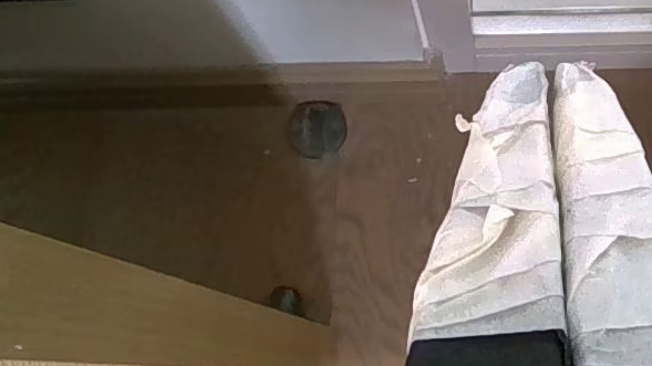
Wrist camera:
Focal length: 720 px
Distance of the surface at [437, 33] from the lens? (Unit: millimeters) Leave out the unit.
692
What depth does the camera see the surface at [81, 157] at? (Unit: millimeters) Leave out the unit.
850
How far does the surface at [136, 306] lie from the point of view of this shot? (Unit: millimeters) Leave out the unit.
360
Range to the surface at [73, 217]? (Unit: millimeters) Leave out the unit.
832
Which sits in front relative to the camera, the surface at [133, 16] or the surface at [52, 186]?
surface at [133, 16]
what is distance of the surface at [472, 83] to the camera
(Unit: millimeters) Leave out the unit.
772
